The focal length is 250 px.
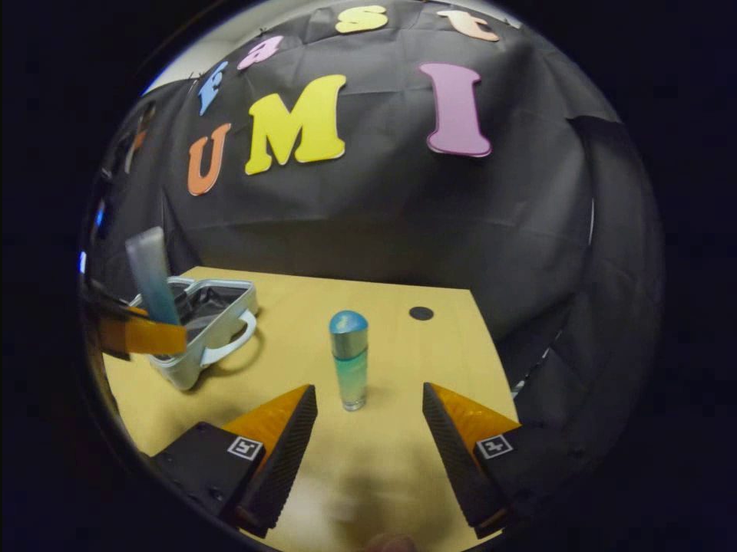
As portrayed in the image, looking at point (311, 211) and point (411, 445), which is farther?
point (311, 211)

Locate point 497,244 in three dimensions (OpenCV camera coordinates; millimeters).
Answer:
(356, -108, 635)

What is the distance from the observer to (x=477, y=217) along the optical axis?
0.62 m

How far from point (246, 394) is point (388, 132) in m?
0.72

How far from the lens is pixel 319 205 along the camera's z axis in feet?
2.22

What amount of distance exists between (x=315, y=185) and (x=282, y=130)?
233mm

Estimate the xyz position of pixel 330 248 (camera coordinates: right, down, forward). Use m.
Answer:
(-0.109, -0.095, 0.726)

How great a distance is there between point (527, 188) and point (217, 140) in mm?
969

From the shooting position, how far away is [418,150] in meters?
0.57

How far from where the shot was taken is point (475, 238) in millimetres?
641

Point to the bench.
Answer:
(310,307)

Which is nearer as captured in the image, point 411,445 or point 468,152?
point 411,445

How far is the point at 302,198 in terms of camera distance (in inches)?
26.53

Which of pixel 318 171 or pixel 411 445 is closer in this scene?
pixel 411 445

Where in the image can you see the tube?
[150,276]

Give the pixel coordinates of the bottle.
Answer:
[348, 359]

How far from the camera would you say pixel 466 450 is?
2.70 inches

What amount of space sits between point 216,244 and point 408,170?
684 mm

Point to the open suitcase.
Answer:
(205, 329)

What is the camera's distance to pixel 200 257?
2.604 ft

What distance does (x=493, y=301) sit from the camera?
2.313ft
